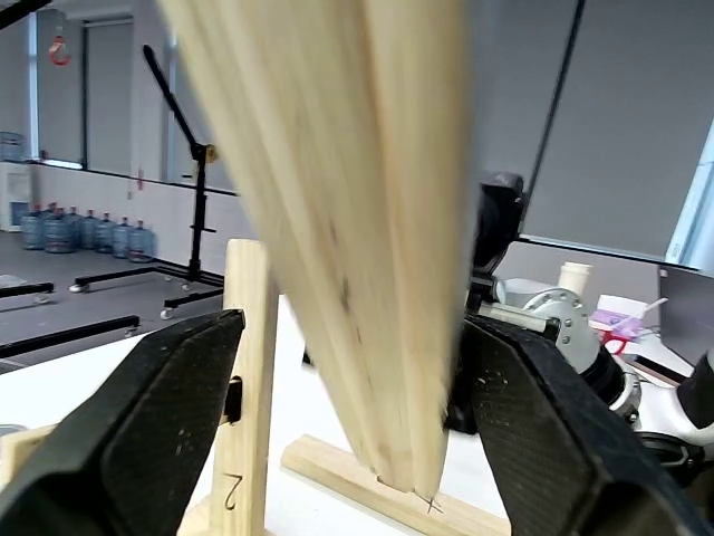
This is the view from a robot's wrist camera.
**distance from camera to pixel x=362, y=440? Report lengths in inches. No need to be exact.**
4 inches.

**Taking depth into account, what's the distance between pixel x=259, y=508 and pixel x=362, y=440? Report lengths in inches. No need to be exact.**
7 inches.

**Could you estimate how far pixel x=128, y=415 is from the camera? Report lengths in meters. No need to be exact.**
0.05 meters.

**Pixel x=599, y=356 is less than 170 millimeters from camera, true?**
No.

